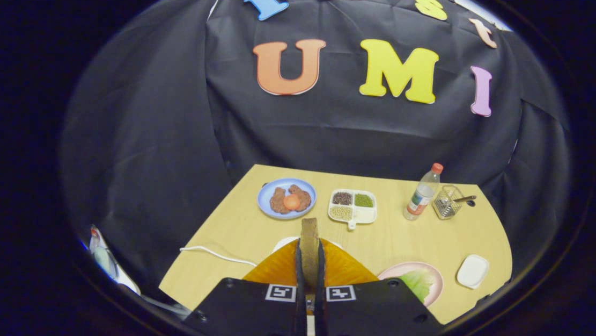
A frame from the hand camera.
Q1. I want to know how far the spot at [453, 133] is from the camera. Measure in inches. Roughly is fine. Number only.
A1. 23

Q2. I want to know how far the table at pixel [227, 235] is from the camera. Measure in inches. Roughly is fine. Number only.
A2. 18

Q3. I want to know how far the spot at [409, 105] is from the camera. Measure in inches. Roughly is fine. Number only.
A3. 23

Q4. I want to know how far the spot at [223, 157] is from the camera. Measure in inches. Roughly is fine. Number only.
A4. 36

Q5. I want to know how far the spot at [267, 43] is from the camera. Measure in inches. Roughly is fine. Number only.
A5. 22

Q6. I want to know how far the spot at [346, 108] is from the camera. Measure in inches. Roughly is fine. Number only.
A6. 27

